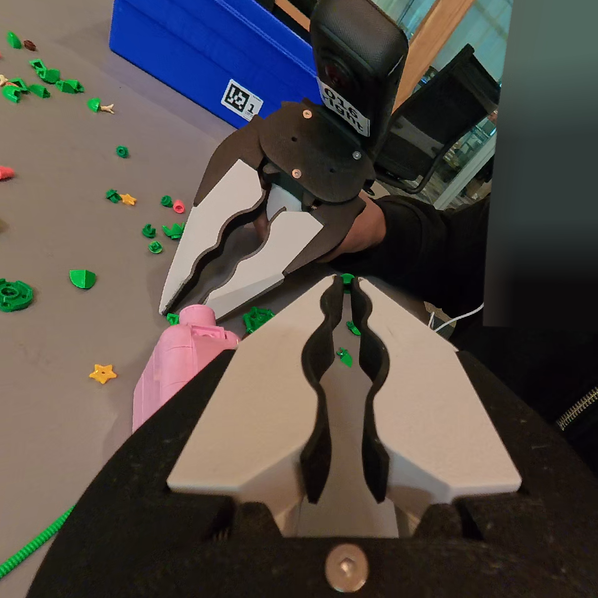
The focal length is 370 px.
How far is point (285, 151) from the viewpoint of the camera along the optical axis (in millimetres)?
233

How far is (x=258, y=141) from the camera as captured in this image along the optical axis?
238 mm

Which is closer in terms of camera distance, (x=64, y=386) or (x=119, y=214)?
(x=64, y=386)

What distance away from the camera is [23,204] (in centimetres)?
23.1

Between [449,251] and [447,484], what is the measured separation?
35.8 cm

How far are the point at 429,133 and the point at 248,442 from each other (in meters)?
2.080

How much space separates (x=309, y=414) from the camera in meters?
0.077

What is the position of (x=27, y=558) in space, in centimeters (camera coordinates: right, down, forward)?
(-8.5, 8.4, 12.9)

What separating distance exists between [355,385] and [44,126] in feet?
0.920

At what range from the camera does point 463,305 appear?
393mm

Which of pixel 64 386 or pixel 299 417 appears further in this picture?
pixel 64 386

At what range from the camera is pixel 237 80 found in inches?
17.25

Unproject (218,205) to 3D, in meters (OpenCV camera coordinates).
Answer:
(-0.043, -0.054, 0.226)

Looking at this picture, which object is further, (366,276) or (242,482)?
(366,276)

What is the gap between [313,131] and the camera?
0.782ft

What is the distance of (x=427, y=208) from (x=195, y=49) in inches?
11.66

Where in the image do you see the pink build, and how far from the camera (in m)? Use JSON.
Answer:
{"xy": [181, 358], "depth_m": 0.149}

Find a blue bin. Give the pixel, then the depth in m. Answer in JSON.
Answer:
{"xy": [200, 23], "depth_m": 0.404}

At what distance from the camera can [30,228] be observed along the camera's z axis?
221mm
